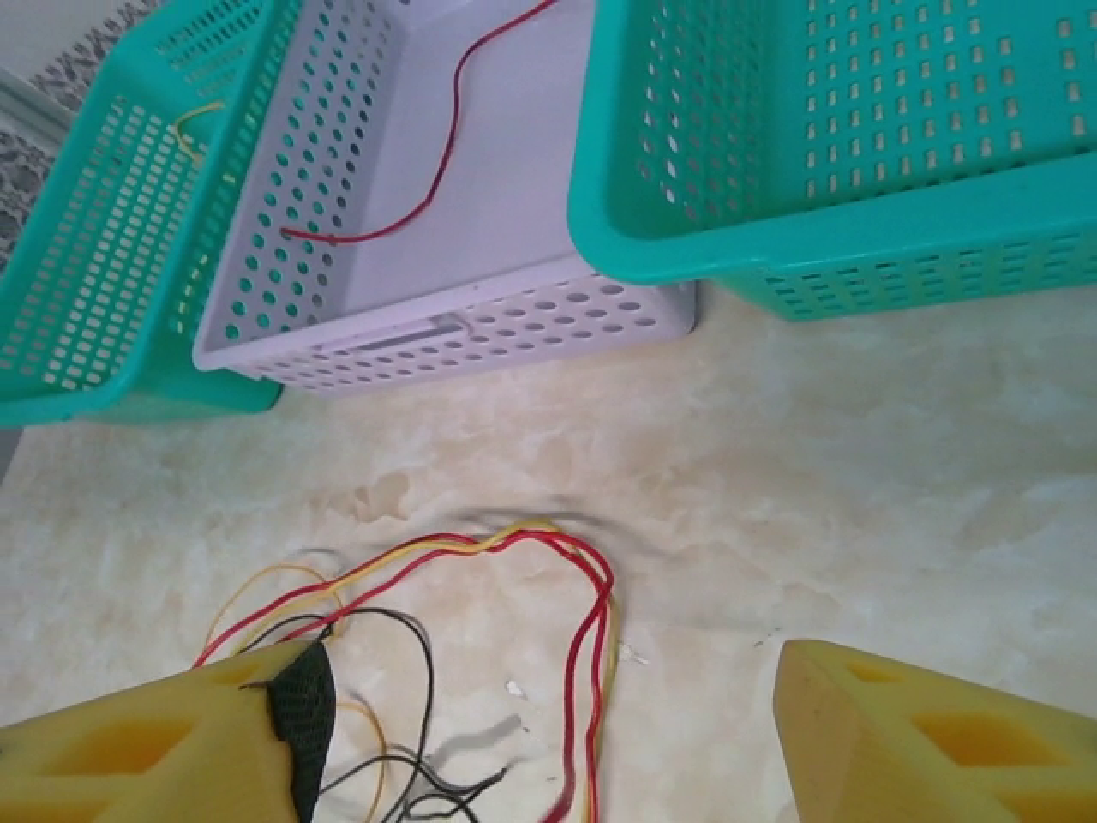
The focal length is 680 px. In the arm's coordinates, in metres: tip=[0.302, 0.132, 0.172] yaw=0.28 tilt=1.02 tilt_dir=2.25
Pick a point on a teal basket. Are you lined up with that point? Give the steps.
Teal basket: pixel (828, 158)
Spot straight below the gripper: (815, 712)
Gap right in the picture ≈ 0.044 m
Gap up in the picture ≈ 0.214 m
Picture right, in the arm's axes = (cos(yaw), sin(yaw)) = (cos(0.28), sin(0.28)) = (0.961, 0.276)
Picture up, in the arm's axes = (-sin(yaw), cos(yaw)) = (-0.276, 0.961)
Move = gap right · picture right + gap up · picture up = 0.044 · (0.961, 0.276) + 0.214 · (-0.276, 0.961) = (-0.017, 0.218) m
Target = tip + move = (0.302, 0.132) + (-0.017, 0.218) = (0.285, 0.350) m
Distance to move = √((-0.017)² + 0.218²) = 0.219 m
Lined up (within 0.02 m)? 0.219 ≥ 0.02, so no
